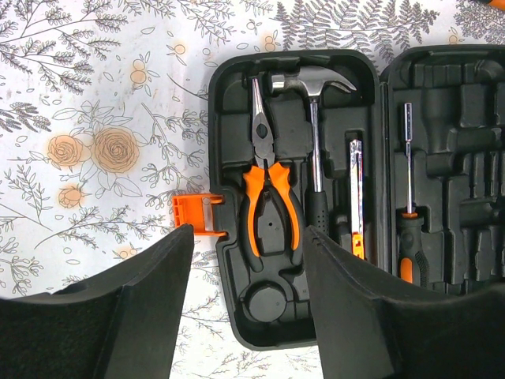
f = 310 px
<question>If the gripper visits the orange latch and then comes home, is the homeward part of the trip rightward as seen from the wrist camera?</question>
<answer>yes</answer>
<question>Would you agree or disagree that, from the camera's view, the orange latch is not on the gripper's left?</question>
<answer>disagree</answer>
